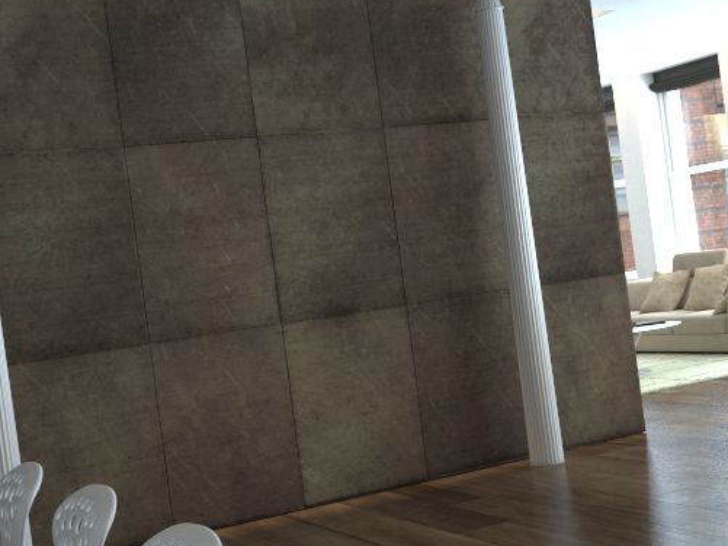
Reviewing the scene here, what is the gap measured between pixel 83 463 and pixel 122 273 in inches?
37.7

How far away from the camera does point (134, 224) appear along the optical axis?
6598 millimetres

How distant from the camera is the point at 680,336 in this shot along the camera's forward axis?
12.0 meters

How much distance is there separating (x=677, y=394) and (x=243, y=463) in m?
3.96

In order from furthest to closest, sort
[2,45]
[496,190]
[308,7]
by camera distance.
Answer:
[496,190] → [308,7] → [2,45]

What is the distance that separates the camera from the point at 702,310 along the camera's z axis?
12256 mm

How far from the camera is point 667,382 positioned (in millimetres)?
10027

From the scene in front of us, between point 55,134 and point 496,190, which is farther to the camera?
point 496,190

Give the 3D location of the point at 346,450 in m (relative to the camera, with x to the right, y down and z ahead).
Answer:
(-0.09, 0.97, 7.03)

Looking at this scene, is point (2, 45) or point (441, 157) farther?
point (441, 157)

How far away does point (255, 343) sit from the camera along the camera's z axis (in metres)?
6.84

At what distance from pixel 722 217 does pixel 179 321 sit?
876cm

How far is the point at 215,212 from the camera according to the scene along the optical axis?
6781 millimetres

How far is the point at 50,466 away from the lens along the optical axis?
6.36 metres

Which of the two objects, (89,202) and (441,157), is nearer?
(89,202)

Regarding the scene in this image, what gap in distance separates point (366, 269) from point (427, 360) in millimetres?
635

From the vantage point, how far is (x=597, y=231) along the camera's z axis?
7.81 m

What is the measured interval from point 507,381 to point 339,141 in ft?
5.62

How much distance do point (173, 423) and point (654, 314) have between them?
7.04 m

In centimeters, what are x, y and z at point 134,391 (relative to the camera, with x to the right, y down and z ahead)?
(-115, 59, 655)

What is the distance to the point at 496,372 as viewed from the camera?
294 inches

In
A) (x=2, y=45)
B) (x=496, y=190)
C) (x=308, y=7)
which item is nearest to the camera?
(x=2, y=45)

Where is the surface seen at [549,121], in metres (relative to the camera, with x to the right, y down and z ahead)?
(1.12, -0.91, 7.70)
